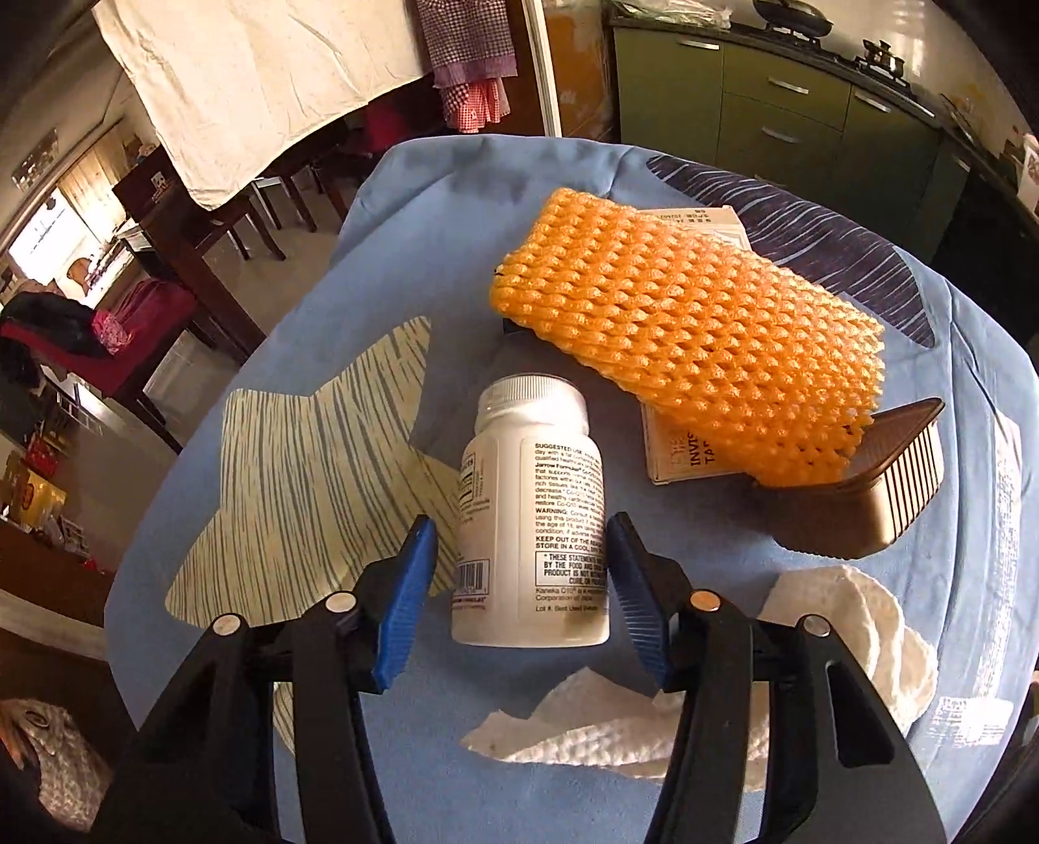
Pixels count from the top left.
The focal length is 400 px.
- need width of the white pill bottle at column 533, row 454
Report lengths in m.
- About 0.043 meters.
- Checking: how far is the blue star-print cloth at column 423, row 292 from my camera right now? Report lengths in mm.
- About 224 millimeters.
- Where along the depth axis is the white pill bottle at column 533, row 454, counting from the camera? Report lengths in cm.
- About 11.3 centimeters.
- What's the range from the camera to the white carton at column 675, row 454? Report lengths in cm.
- About 13.7 centimeters.
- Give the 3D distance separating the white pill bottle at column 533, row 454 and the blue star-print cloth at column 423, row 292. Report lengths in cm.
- About 15.3 centimeters.
